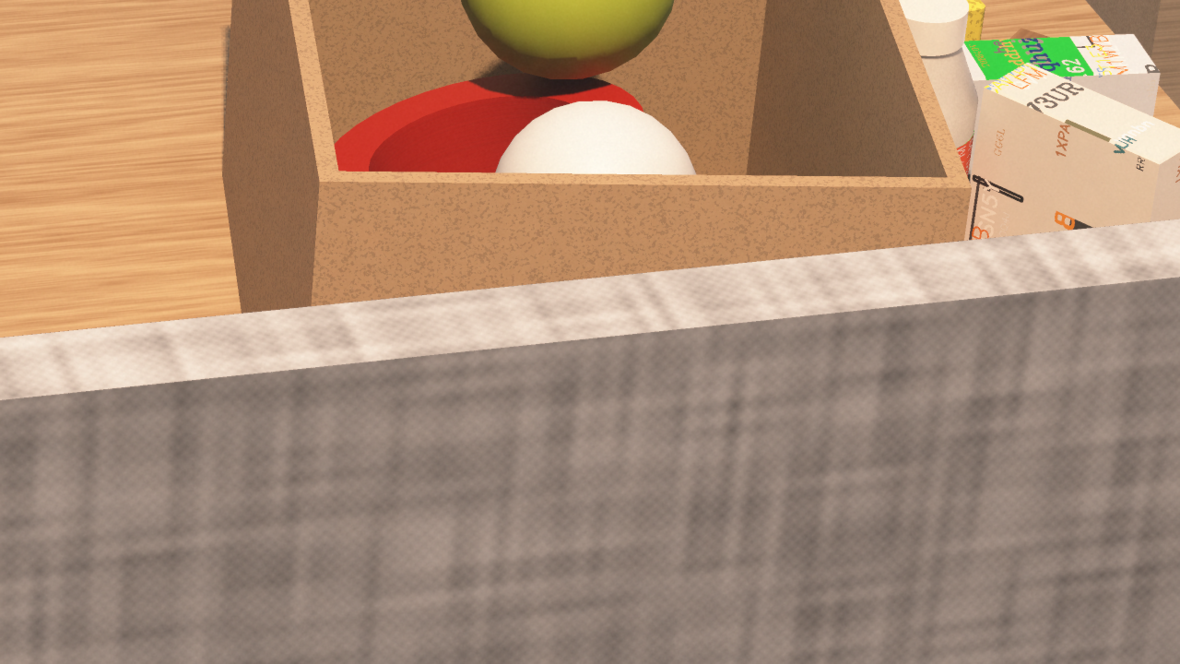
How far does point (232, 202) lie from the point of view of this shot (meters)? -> 1.81 m.
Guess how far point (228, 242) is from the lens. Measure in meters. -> 1.82 m.
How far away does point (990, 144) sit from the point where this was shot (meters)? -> 1.79 m.
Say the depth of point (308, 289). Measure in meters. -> 1.55 m.
